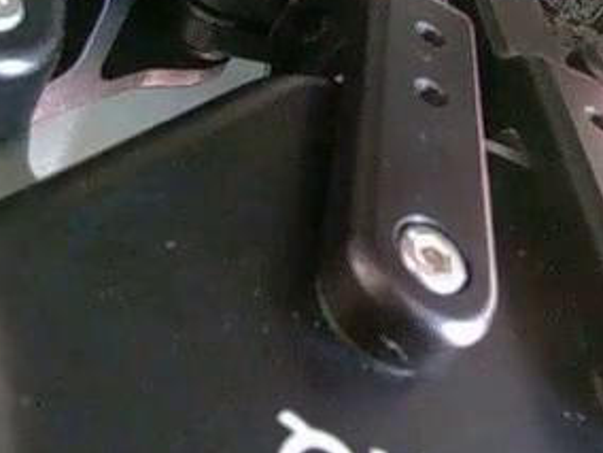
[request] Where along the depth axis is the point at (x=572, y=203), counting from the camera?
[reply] 0.081 m
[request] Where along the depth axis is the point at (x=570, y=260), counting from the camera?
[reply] 0.078 m
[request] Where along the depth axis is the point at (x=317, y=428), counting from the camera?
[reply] 0.057 m
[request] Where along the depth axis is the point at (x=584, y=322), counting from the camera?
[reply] 0.074 m
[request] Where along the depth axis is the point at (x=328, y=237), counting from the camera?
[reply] 0.067 m
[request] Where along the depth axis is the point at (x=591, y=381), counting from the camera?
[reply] 0.070 m
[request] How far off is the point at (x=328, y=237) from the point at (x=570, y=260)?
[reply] 0.026 m
